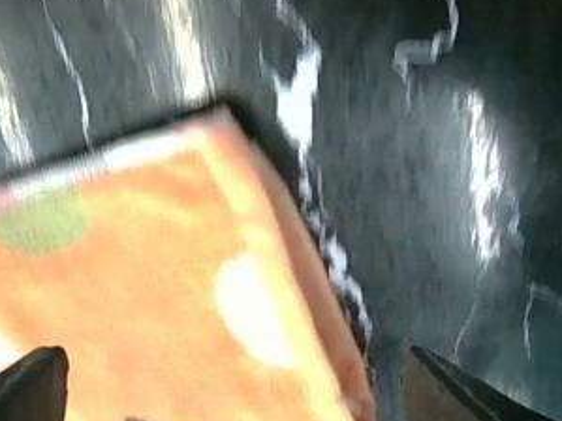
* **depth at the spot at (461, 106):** 8.2 in
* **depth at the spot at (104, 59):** 8.7 in
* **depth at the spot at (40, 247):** 10.1 in
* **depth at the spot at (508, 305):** 9.3 in
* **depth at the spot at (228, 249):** 9.5 in
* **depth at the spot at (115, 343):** 10.7 in
